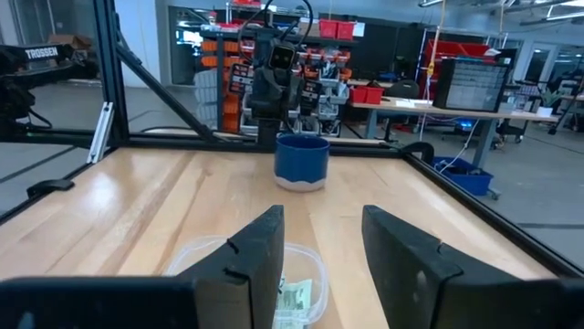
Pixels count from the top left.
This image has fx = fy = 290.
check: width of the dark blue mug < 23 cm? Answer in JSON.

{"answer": true}

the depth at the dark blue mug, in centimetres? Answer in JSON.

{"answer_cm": 52.4}

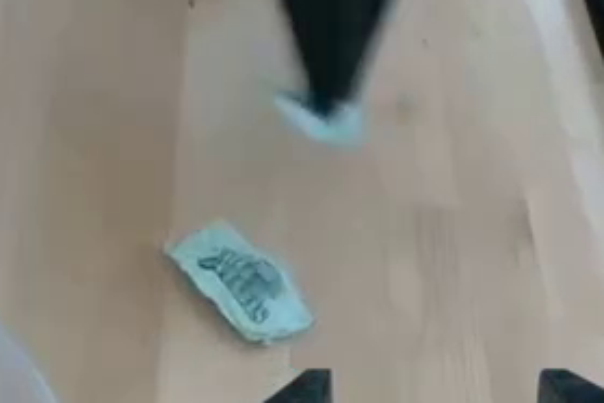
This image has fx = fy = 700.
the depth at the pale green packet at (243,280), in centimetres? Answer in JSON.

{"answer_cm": 24.9}

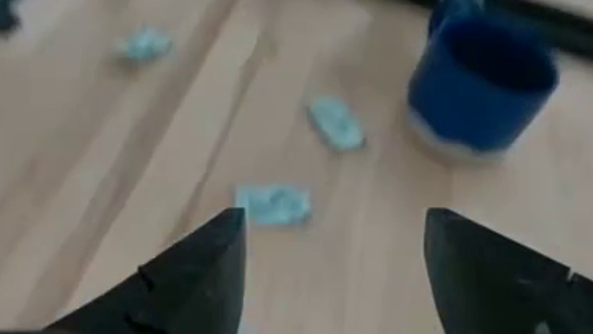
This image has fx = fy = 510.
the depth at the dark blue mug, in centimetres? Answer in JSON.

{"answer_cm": 39.7}

